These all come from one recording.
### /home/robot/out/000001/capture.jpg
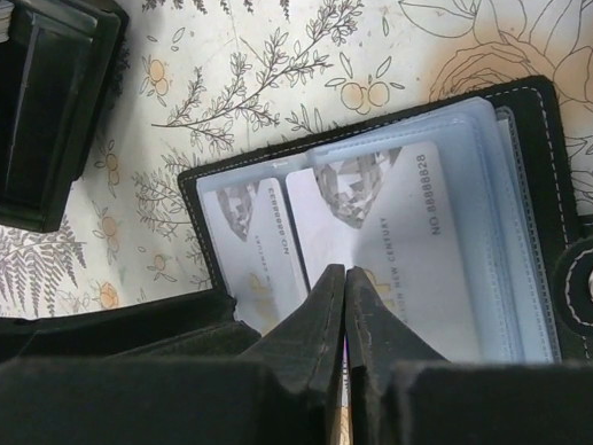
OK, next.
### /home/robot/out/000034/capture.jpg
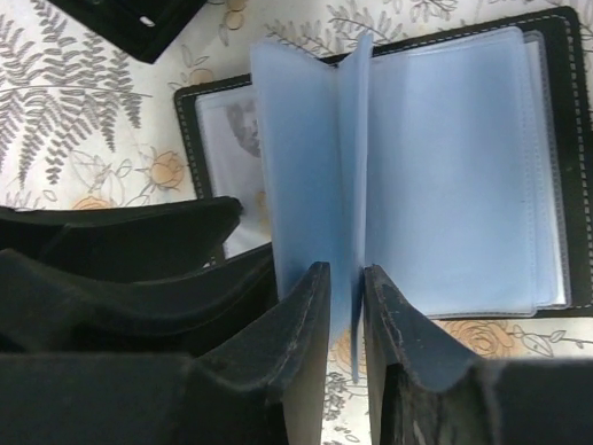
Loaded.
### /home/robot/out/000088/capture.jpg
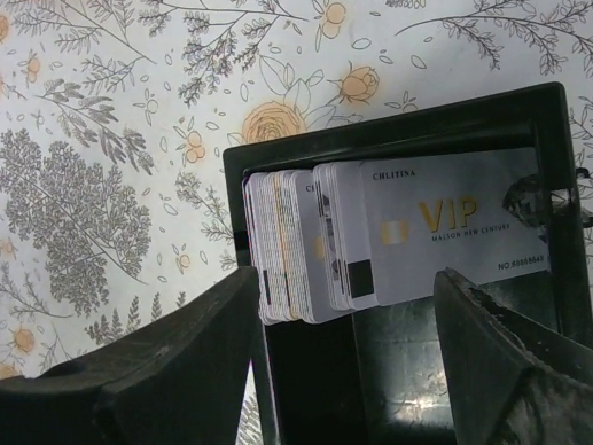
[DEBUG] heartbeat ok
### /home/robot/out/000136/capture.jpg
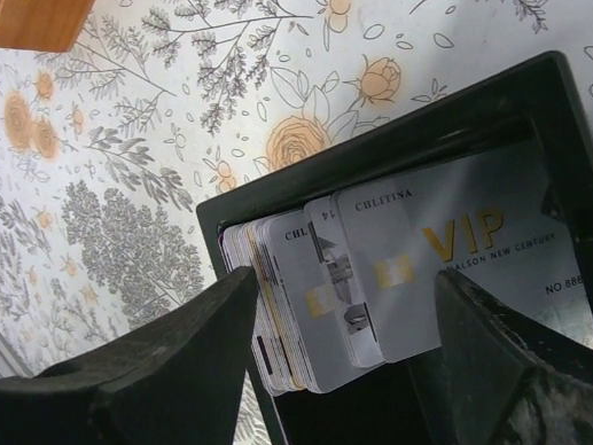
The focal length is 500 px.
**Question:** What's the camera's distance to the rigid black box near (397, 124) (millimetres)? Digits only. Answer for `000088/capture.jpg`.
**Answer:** 159

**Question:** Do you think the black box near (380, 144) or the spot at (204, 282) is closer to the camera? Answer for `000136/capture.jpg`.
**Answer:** black box near (380, 144)

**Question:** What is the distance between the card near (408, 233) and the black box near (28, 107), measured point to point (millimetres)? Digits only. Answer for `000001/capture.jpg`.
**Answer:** 167

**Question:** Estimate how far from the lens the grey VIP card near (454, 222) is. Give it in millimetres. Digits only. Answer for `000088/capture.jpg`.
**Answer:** 191

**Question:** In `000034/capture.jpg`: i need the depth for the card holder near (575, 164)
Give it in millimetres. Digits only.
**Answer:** 155

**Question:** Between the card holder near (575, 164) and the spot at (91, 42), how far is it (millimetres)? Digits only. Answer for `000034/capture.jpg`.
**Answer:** 219

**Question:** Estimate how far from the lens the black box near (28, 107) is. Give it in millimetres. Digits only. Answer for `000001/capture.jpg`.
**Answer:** 217

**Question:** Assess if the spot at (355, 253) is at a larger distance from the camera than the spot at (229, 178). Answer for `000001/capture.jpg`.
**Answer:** No.

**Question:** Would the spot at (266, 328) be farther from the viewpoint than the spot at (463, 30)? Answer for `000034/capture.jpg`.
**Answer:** No.

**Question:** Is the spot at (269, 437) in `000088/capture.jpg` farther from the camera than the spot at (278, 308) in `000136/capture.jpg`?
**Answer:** Yes.

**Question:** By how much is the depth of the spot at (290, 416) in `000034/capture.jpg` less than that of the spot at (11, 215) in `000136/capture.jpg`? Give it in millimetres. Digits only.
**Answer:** 369

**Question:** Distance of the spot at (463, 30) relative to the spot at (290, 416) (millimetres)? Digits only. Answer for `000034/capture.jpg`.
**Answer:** 145

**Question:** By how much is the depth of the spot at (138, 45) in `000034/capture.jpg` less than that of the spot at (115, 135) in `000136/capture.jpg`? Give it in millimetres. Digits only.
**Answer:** 139

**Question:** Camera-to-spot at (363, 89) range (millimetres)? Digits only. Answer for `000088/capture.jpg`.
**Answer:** 243

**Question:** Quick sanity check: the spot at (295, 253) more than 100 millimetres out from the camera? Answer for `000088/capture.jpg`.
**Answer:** Yes.

